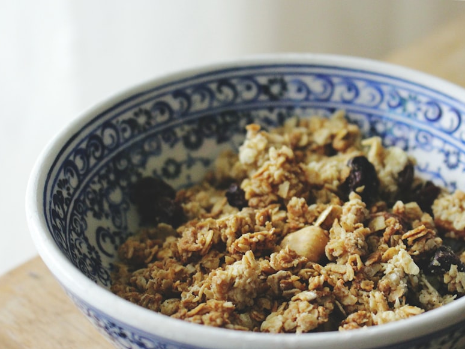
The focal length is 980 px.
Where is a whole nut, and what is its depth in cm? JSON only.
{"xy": [308, 242], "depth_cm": 29.4}
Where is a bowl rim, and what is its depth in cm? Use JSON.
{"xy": [295, 341], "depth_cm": 23.6}
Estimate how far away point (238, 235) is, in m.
0.302
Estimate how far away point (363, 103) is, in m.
0.358
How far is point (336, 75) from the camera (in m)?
0.359
